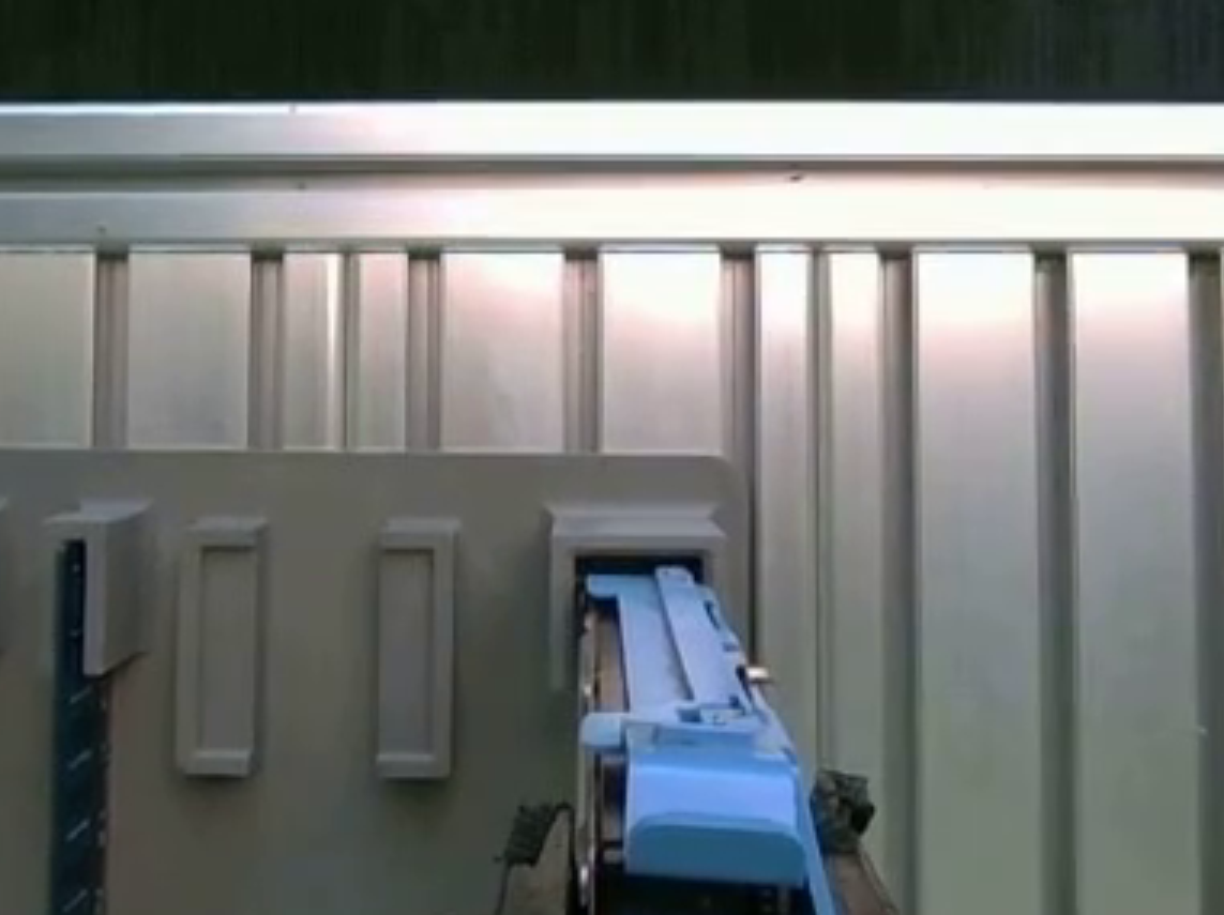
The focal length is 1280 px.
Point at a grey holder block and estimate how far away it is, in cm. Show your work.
Pixel: (416, 550)
Opposite edges: (412, 779), (418, 522)
Size in the image = sqrt((418 - 412)^2 + (779 - 522)^2) = 257 px
Physical size ≈ 6.0 cm
Distance from the camera = focal length * physical size / size in the image = 1280 * 6.0 / 257 = 29.9 cm
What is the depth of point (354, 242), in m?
0.320
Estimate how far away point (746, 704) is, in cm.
16.9
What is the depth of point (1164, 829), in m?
0.315
